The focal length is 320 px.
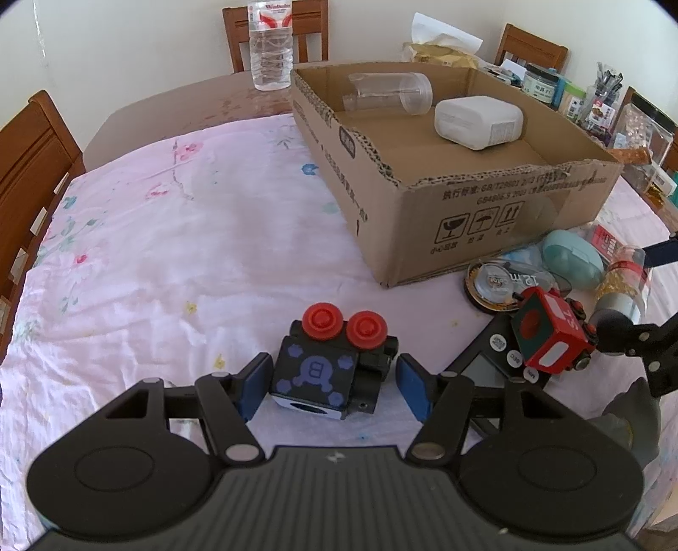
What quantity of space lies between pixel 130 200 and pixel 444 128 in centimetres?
31.2

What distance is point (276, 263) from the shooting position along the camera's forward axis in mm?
199

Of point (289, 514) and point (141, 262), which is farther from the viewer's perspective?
point (141, 262)

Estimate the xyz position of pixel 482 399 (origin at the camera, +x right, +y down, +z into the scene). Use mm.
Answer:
(46, 36, 87)

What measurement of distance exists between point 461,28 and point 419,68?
128.7 cm

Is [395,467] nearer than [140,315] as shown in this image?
Yes

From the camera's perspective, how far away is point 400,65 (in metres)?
0.297

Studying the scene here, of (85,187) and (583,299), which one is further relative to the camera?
(85,187)

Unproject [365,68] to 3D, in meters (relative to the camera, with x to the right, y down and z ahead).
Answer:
(0.032, -0.241, 0.289)

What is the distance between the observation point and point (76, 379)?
0.142 metres

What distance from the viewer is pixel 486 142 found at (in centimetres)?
25.2

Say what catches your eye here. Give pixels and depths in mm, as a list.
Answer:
- pink floral tablecloth (169, 254): 203 mm
- black toy train (333, 368): 129 mm

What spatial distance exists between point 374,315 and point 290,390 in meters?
0.049

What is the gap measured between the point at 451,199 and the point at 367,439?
0.123 meters

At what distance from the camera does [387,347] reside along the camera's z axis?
0.469ft

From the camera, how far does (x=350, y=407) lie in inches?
5.30

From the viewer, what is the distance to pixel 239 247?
206 mm

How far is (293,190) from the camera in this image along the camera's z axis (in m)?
0.247
